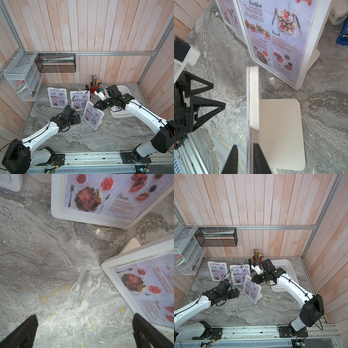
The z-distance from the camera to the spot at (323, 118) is 27.2 centimetres.
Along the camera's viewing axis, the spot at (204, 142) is 36.2 centimetres out.
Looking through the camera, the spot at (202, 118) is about 20.6 centimetres away.
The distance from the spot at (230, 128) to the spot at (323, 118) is 25.2 centimetres.
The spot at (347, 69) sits 27.8 centimetres from the camera.
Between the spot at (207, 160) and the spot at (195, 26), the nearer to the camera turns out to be the spot at (207, 160).
